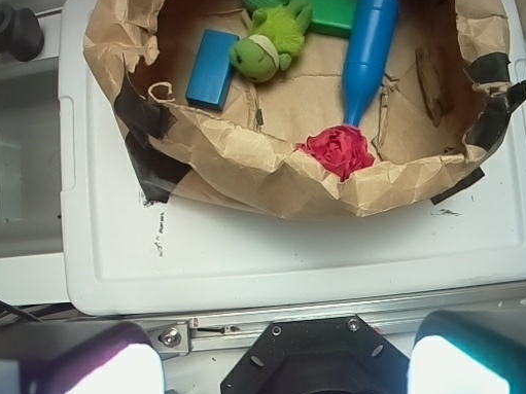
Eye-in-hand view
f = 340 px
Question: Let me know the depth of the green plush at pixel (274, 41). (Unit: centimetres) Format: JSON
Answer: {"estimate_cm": 26.2}

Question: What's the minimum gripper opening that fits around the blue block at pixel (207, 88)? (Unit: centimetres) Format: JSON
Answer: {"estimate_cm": 3.2}

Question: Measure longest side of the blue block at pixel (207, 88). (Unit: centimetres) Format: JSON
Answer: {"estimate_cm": 6.6}

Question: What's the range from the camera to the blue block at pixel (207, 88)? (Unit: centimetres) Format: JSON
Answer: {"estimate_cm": 27.2}

